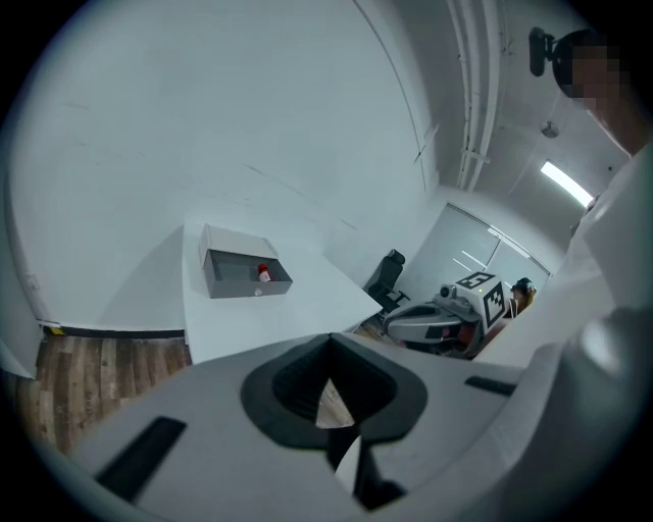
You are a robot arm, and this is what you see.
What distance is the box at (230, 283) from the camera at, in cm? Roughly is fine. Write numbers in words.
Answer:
Thirty centimetres.
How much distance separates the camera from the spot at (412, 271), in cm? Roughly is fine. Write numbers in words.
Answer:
Two hundred forty centimetres.
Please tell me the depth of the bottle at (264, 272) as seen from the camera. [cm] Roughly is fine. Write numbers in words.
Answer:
Forty-three centimetres.
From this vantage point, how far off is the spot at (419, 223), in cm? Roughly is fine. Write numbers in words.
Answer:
Two hundred thirty-five centimetres.
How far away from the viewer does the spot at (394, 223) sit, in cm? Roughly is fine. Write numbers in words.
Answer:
One hundred seventy-two centimetres.
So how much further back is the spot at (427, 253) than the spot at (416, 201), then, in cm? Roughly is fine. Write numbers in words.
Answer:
Forty-five centimetres.
